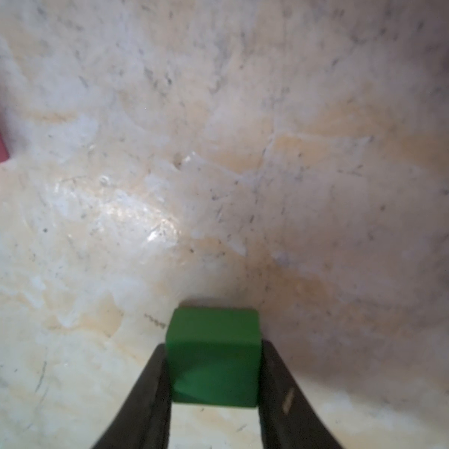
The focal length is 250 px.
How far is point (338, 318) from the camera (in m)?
0.092
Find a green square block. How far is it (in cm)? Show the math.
Position in the image: (213, 337)
Edge pixels: (166, 355), (260, 358)
Size in the image = √((260 − 166)² + (358 − 355)²) = 94 px
Physical size ≈ 3.1 cm
Depth = focal length × physical size / size in the image = 250 × 3.1 / 94 = 8.2 cm
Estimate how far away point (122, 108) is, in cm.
7.7
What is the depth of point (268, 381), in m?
0.077
